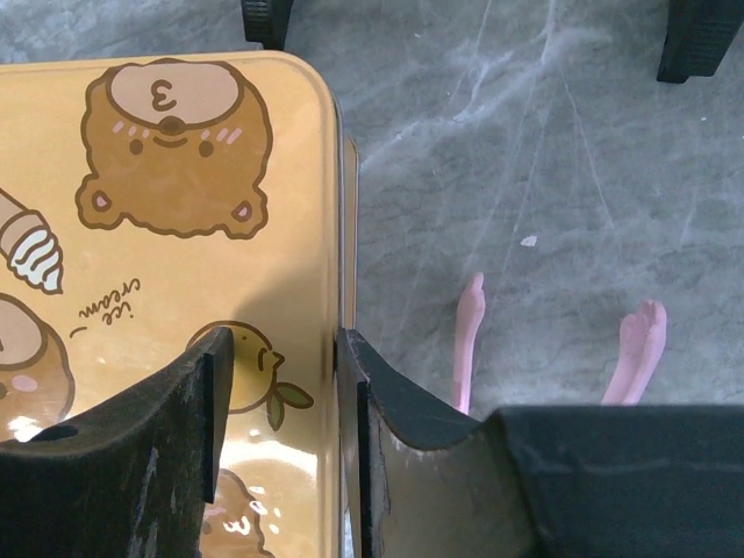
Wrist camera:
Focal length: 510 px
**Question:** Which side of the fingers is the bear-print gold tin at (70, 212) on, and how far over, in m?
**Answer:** My estimate is 0.066 meters to the left.

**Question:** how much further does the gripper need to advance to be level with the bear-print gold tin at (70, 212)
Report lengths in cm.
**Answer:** 3.3 centimeters or so.

